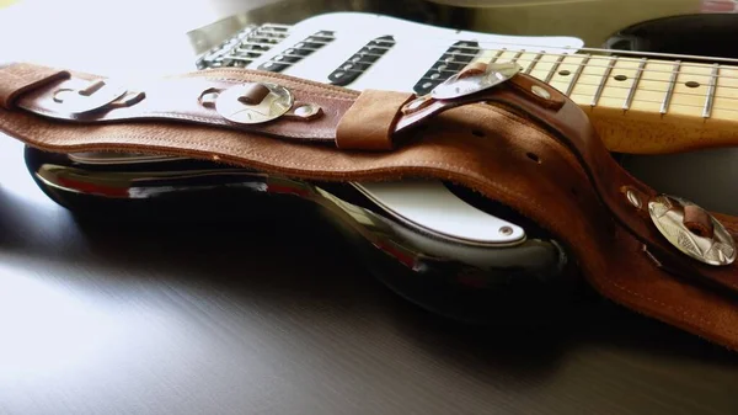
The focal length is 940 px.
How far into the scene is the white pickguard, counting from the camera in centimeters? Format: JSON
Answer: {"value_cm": 53.2}
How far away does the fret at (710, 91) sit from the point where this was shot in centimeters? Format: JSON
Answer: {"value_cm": 46.0}
